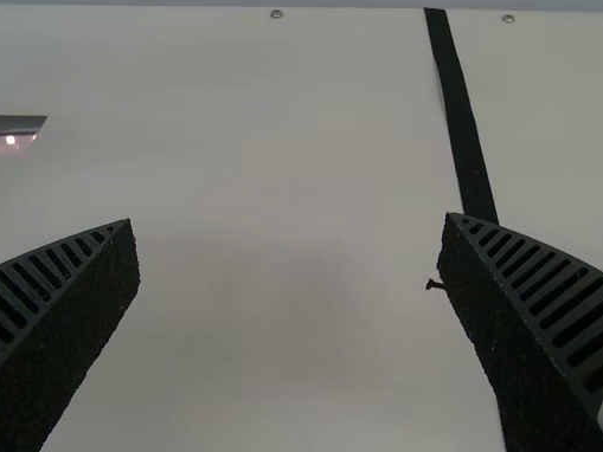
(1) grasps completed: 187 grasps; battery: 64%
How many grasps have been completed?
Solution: 187 grasps have been completed.
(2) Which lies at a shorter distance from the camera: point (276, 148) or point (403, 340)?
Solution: point (403, 340)
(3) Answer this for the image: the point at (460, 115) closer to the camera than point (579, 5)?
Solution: yes
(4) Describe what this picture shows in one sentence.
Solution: Two dark slotted gripper fingers reach in over a mostly bare, pale surface with a long black strip on the right and metal eyelets along the top.
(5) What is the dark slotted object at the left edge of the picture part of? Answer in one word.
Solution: Gripper
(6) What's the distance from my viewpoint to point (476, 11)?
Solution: 51.4 cm
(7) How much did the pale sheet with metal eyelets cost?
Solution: The photo can't show what the sheet cost, so I can't tell.
